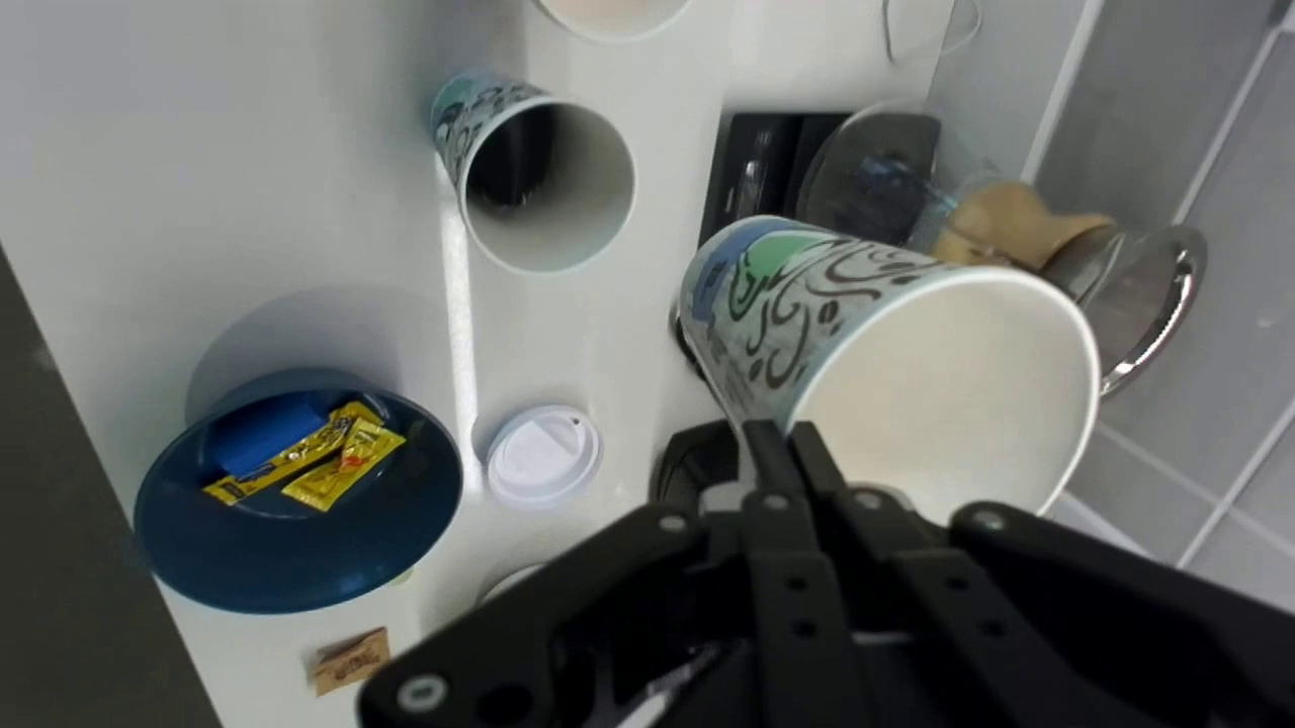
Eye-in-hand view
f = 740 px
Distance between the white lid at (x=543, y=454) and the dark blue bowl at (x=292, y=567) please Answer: 19.4 cm
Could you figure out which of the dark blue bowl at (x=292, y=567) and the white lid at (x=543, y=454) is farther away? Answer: the white lid
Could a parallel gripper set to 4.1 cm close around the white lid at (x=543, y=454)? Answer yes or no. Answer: no
